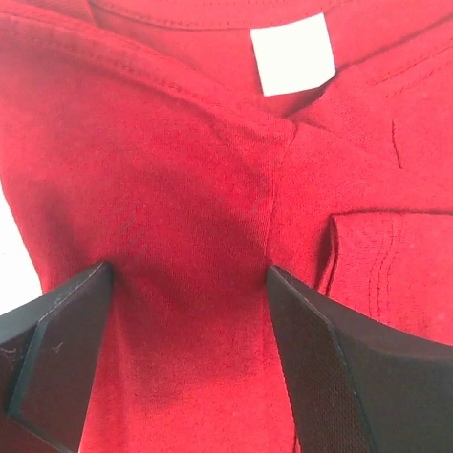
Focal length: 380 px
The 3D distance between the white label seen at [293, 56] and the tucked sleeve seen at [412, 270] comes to 10 cm.
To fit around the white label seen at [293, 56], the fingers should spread 3 cm.
